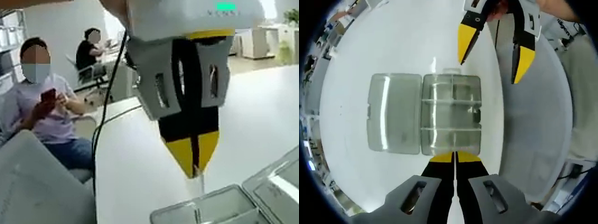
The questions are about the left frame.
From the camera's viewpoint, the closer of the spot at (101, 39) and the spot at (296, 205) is the spot at (296, 205).
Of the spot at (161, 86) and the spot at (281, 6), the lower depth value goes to the spot at (161, 86).
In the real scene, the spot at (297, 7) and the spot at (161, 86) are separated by 215.8 in, point to point.
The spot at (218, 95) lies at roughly 7.4 in from the camera.
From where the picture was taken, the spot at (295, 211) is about 8.2 in away.
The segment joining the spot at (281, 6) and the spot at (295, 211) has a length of 205.2 in.
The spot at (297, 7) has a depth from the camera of 159.2 in.
